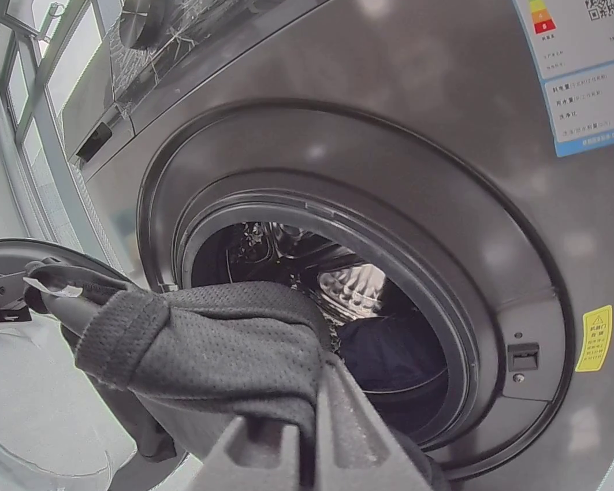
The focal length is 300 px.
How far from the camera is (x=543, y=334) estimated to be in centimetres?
16.3

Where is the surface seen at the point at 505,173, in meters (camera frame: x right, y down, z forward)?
(0.100, -0.033, 0.131)

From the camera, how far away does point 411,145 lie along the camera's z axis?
0.150m

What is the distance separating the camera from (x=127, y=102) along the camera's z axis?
0.760ft

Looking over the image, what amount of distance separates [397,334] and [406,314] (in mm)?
35

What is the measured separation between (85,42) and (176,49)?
201.4 centimetres

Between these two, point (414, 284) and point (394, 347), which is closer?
point (414, 284)

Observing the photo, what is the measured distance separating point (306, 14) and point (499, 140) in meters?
0.122

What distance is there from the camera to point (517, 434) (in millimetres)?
210

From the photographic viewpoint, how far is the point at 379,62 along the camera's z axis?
0.132m

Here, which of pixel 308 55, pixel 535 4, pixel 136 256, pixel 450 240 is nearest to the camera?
pixel 535 4

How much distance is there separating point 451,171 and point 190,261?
26.2cm

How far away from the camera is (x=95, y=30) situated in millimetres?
1212

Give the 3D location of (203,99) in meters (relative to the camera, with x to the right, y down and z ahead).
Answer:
(-0.077, -0.105, 0.195)

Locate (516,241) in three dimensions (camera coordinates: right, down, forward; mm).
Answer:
(116, 1, 147)

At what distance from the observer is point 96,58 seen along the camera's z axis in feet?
0.801

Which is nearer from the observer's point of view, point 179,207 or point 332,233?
point 332,233

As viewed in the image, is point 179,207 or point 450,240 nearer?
point 450,240

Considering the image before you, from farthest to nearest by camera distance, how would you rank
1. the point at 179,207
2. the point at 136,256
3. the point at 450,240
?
1. the point at 136,256
2. the point at 179,207
3. the point at 450,240

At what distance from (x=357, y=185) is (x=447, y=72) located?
8.5 centimetres

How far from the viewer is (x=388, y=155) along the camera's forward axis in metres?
0.160

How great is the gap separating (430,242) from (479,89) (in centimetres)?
9.4

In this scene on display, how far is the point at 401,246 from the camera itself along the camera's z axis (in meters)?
0.187
